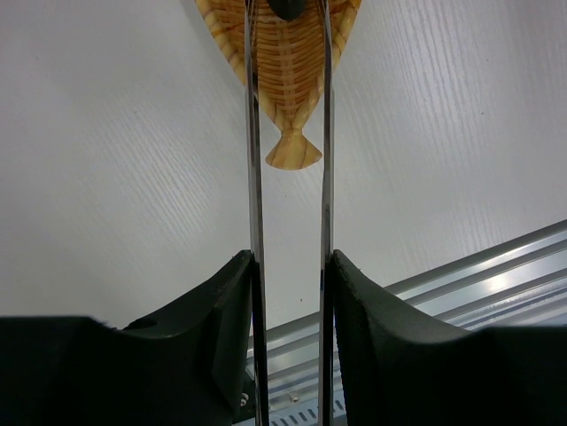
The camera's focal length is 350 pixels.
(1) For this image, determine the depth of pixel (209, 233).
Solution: The depth is 0.276 meters.
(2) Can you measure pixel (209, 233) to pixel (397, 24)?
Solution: 0.197 meters
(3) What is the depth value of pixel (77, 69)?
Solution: The camera is 0.223 meters from pixel (77, 69).
